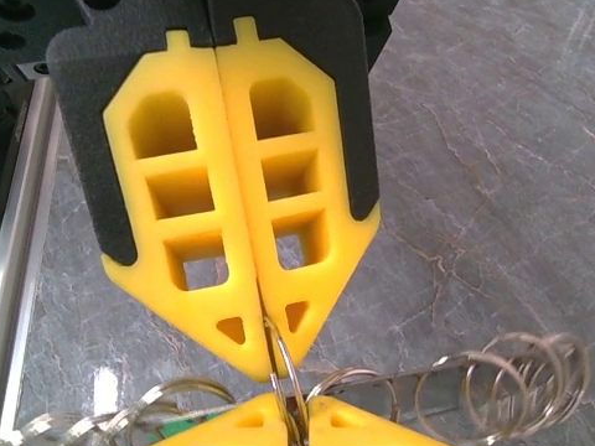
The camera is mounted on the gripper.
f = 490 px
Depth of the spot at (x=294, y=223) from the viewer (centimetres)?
Roughly 9.5 centimetres

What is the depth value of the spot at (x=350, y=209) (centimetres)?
Roughly 9.3 centimetres

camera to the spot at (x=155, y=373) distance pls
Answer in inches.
Roughly 10.0 inches

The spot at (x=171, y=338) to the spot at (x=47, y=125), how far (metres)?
Roughly 0.228 metres

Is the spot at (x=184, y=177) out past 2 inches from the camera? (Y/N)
Y

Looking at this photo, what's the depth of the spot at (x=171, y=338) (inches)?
Roughly 10.5 inches

